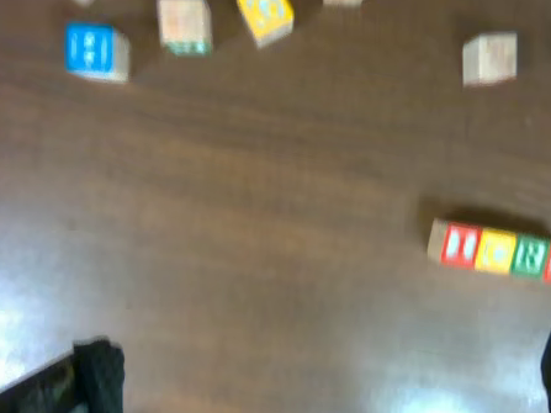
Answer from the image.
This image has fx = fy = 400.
What is the two-direction offset between the gripper axis and the block at (x=96, y=44) in cm? Digits only. Positive means right and up. [-15.4, +5.8]
tcp to the block at (x=96, y=44) along the approach axis, how far
Use cm. Digits only. 22.5
